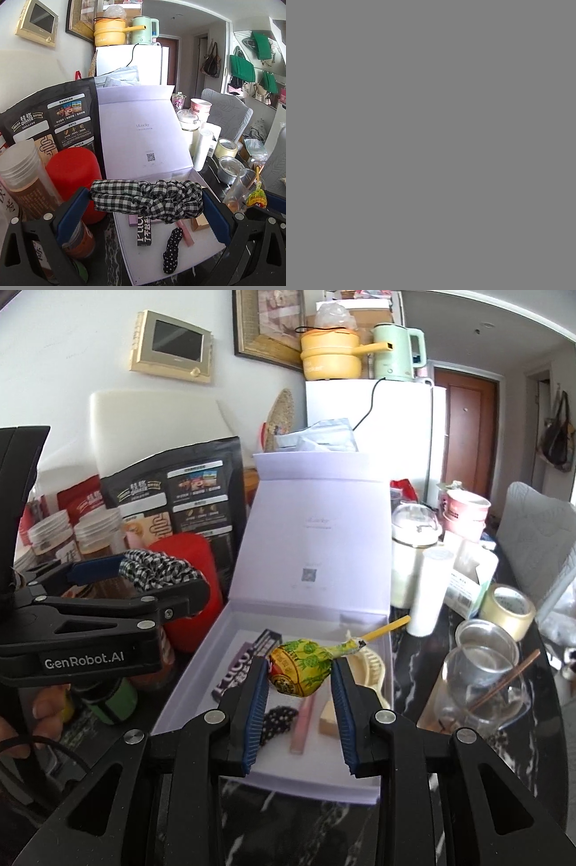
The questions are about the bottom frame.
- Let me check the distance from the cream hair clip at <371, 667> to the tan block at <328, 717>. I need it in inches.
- ~2.7 in
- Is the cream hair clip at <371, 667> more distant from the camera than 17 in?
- no
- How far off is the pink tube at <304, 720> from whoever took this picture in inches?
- ~10.3 in
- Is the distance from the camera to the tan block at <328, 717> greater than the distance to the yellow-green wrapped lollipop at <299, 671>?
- yes
